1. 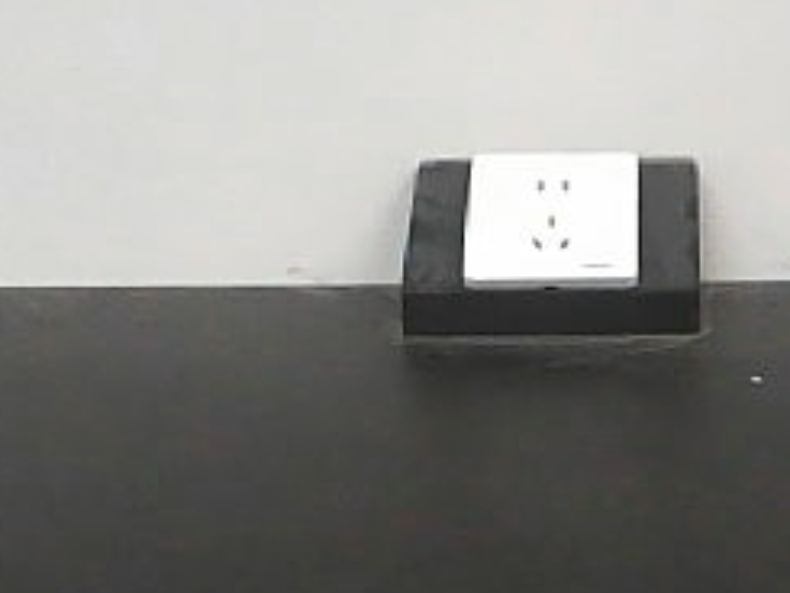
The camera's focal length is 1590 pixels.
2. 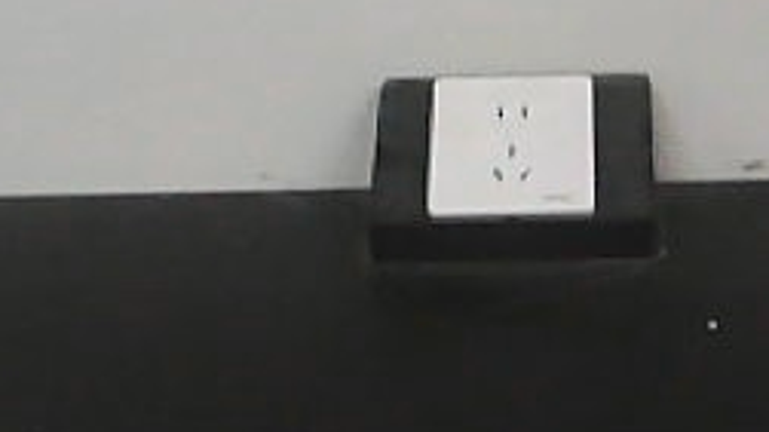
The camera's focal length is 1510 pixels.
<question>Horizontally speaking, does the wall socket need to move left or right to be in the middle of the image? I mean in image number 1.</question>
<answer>left</answer>
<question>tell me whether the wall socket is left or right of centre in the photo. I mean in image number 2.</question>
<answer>right</answer>
